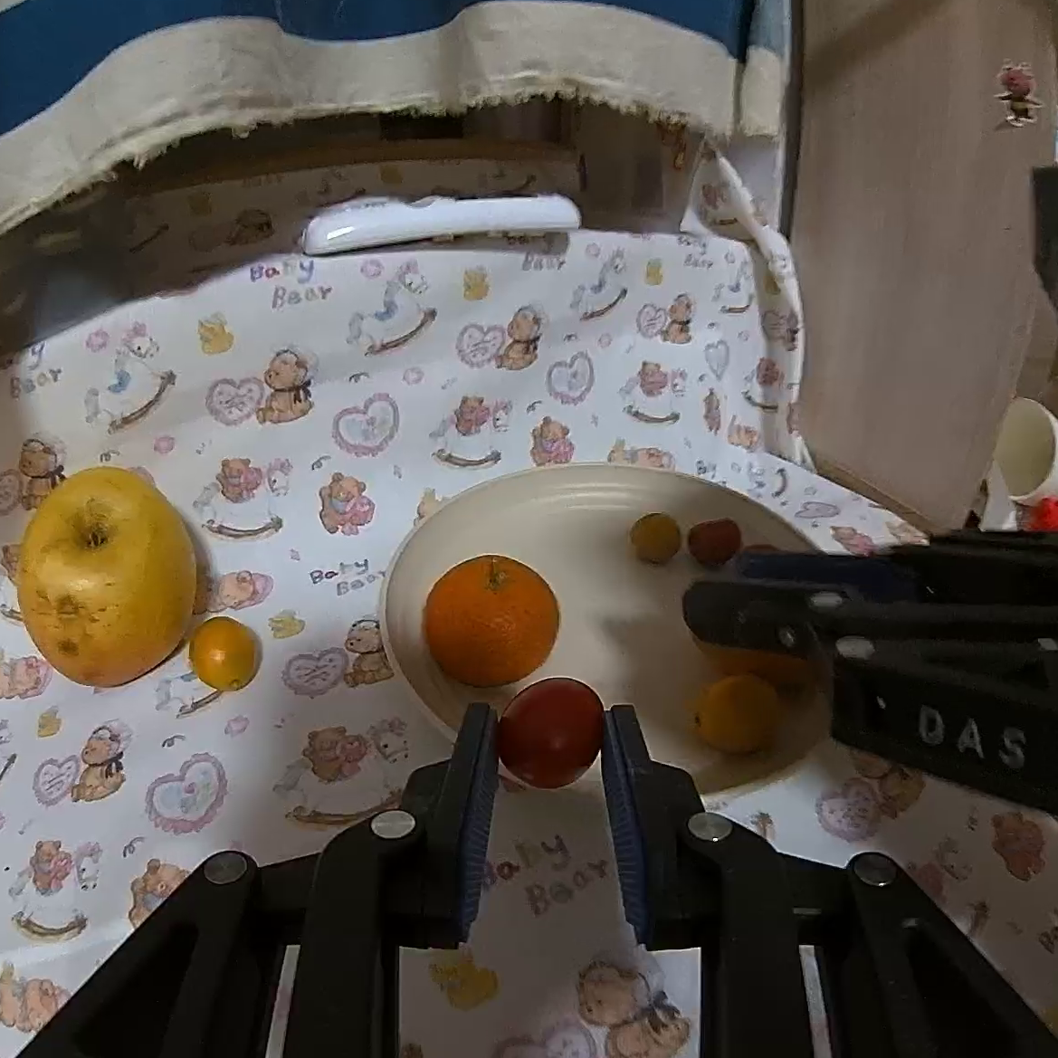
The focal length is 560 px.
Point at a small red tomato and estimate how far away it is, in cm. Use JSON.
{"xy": [548, 738], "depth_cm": 11.6}
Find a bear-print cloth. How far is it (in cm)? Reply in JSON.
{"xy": [614, 354], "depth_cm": 34.0}
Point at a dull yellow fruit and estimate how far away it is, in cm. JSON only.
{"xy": [734, 717], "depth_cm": 17.2}
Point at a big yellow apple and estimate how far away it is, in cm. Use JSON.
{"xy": [105, 557], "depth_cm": 16.2}
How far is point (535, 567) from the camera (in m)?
0.26
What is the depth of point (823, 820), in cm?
16.4
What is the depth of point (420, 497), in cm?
30.3
